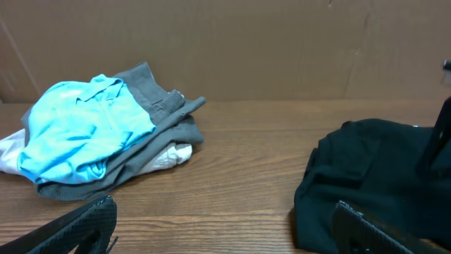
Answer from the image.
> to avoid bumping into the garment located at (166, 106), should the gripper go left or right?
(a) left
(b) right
b
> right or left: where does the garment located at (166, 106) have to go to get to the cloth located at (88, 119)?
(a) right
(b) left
b
